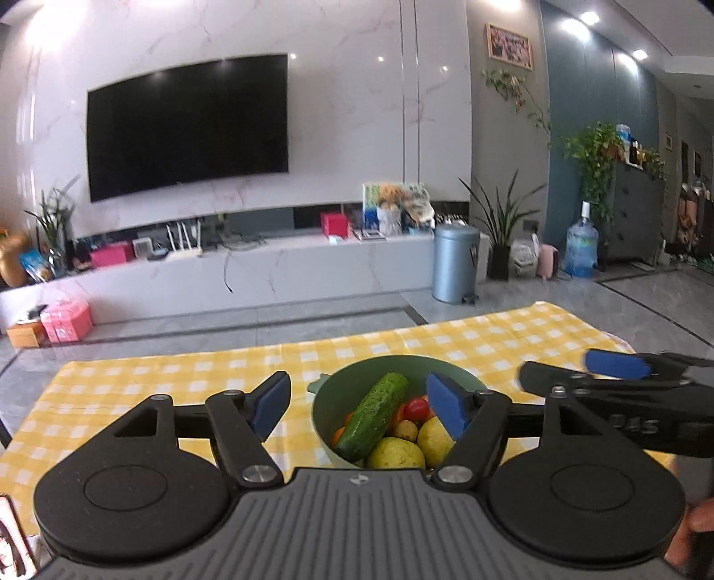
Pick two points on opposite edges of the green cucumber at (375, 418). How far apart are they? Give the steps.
Physical size ≈ 3.6 cm
Edges: (357, 407), (388, 426)
Size in the image = √((388 − 357)² + (426 − 407)²) = 36 px
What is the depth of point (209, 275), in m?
1.58
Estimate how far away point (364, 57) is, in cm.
158.1
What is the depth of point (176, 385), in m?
0.46
